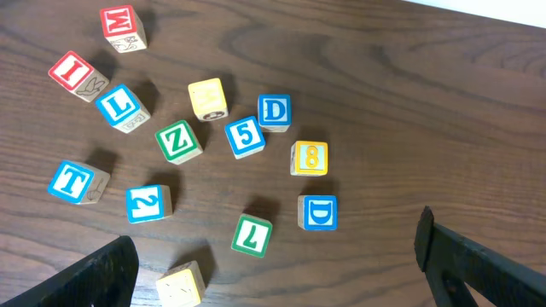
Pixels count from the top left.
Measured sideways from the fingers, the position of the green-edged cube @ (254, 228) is 1.5 centimetres left.
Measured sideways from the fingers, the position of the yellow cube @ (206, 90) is 6.2 centimetres left.
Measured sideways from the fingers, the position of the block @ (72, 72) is 18.1 centimetres left.
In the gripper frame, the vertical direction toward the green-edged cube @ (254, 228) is down.
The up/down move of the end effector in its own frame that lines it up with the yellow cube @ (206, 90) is 1.6 centimetres up.
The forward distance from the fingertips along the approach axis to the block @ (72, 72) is 18.3 centimetres.
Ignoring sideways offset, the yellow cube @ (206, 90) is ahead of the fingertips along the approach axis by 18.8 centimetres.
